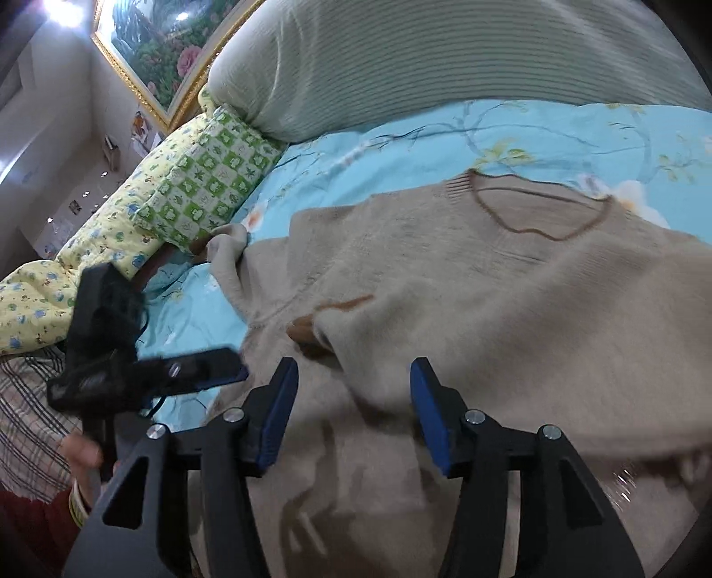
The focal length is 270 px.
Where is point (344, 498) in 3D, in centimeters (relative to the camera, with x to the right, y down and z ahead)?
(-0.6, 13.0, 14.2)

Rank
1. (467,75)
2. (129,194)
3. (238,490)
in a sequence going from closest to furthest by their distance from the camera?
1. (238,490)
2. (467,75)
3. (129,194)

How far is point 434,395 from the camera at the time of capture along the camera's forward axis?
9.0 centimetres

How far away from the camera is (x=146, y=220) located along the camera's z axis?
0.44m

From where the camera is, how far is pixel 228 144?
1.606ft

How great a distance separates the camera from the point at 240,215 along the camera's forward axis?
1.709 feet

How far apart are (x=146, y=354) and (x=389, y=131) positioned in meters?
0.57

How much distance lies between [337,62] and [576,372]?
0.49 m

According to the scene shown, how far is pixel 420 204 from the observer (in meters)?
0.25

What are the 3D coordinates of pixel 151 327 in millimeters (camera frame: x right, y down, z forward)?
(-415, 63, 451)

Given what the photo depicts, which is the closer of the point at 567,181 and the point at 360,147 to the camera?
the point at 567,181

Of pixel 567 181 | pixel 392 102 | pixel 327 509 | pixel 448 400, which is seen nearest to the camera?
pixel 448 400

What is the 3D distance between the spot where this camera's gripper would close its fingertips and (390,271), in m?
0.11

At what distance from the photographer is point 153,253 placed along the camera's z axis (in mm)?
498

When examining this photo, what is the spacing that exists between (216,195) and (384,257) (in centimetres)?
44.9

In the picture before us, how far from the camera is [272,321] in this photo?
0.869ft

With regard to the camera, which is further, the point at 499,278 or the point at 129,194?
the point at 129,194

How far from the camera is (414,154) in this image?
305mm

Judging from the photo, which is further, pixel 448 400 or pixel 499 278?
pixel 499 278

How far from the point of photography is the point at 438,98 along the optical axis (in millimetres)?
322

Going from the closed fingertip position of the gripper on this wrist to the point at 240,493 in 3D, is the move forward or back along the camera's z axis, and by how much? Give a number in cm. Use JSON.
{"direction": "back", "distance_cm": 8.1}

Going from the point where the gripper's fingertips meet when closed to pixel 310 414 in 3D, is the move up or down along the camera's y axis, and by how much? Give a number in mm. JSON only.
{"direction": "down", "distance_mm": 48}

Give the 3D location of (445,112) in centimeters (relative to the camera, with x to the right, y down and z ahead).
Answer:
(12.8, -26.0, 31.2)

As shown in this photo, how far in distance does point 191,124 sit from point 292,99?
1.343 ft

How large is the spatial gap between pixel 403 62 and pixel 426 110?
0.285 feet

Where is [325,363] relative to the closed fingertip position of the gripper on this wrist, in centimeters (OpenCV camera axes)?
(-2.4, 1.4, 7.5)

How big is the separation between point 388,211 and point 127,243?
1.809 ft
